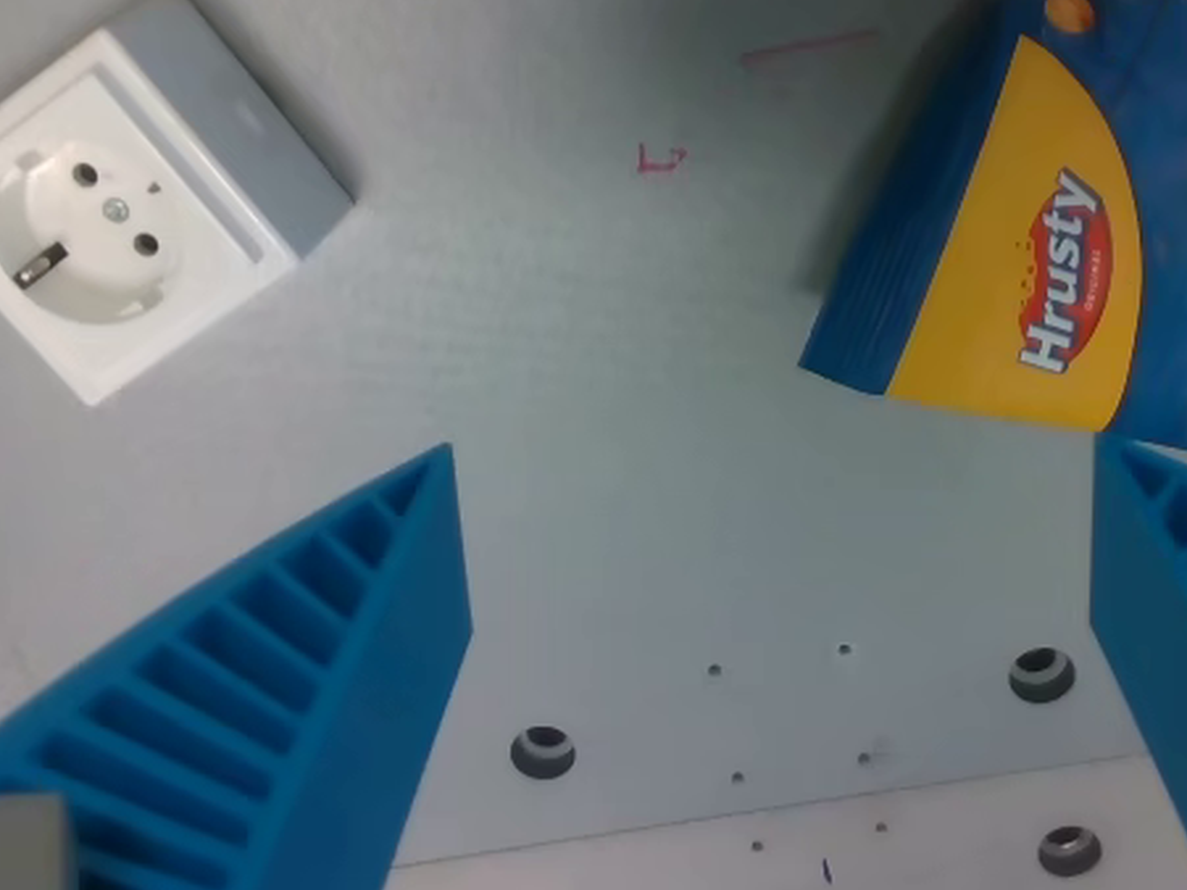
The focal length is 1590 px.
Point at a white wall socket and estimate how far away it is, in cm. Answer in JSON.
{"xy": [135, 190], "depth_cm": 28.8}
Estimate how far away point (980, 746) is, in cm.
37.9
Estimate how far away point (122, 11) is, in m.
0.30
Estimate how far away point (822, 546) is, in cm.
35.6
